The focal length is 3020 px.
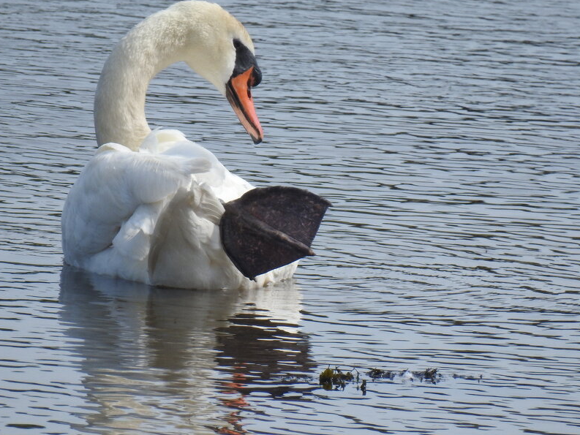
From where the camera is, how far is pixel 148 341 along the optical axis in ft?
46.2

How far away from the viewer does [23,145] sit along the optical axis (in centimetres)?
2190

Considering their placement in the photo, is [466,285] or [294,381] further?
[466,285]

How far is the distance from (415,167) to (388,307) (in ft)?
19.9

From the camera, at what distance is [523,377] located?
13.5 meters

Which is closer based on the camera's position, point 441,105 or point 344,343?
point 344,343

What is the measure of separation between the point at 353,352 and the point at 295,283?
301 centimetres

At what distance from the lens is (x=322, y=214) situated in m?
15.8

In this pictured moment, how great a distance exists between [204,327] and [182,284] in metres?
1.54

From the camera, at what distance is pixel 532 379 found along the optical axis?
530 inches

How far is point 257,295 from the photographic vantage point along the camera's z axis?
16.4 m

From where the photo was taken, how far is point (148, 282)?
53.9 ft

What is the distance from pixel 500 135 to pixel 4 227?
268 inches

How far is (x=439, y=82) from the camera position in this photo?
27.7 metres

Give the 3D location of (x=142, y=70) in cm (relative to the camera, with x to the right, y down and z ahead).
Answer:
(-93, -93, 1903)

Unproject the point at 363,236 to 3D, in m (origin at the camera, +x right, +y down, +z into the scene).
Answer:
(0.46, 0.12, 18.63)

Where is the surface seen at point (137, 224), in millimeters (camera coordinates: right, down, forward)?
(-772, 33, 15328)

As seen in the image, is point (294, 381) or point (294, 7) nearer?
point (294, 381)

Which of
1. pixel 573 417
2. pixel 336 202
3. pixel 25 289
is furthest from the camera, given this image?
pixel 336 202

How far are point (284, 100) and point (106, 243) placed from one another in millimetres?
9689

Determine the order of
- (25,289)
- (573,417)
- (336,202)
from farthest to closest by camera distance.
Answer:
(336,202) → (25,289) → (573,417)

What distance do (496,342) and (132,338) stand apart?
1808 mm

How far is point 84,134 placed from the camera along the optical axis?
75.1ft
